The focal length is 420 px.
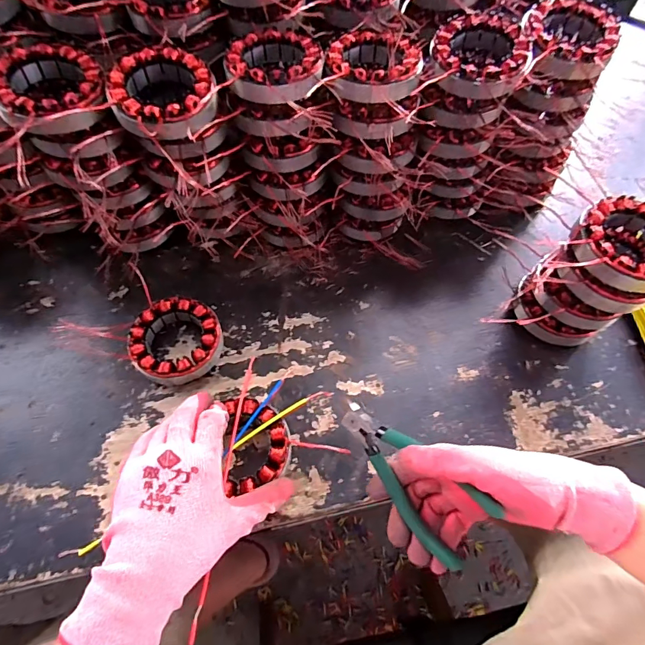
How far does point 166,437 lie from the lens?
30.8 cm

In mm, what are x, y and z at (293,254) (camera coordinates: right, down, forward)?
(-34, -80, 490)

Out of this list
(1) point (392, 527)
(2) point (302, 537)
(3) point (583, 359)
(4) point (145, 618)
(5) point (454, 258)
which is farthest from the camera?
(2) point (302, 537)

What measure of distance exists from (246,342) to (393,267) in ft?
0.629

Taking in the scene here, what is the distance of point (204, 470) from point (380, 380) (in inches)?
7.64

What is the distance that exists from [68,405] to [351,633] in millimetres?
685

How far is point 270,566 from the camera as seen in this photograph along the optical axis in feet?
2.170

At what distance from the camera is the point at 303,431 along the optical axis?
1.278 ft

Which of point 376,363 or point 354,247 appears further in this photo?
point 354,247

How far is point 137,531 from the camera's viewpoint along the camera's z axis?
0.264 metres

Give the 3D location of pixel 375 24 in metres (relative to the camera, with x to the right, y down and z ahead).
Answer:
(0.051, -0.287, 0.402)

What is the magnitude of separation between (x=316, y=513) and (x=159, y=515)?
13.8 cm

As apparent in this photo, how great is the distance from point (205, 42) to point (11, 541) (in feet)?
1.618

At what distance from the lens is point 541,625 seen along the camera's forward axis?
1.294 ft

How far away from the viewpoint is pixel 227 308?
45.6 centimetres

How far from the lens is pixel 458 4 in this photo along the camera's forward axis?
43.7 cm

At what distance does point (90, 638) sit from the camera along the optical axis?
23.1 cm

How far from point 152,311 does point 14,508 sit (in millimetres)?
201

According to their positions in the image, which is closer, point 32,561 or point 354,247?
point 32,561

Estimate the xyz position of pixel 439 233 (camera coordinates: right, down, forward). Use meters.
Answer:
(0.145, -0.110, 0.516)

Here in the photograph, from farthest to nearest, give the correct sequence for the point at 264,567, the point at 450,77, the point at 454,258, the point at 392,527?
1. the point at 264,567
2. the point at 454,258
3. the point at 450,77
4. the point at 392,527

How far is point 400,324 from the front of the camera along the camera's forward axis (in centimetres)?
45.0

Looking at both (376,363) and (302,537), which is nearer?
(376,363)
